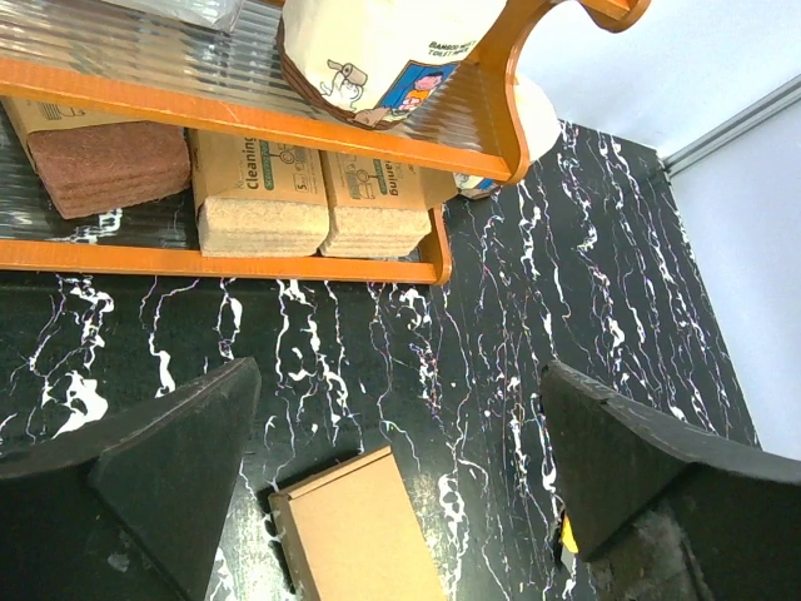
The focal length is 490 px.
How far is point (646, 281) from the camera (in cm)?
73.6
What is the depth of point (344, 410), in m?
0.441
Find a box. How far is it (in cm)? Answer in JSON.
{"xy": [348, 529], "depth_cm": 35.6}
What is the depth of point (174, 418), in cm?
9.6
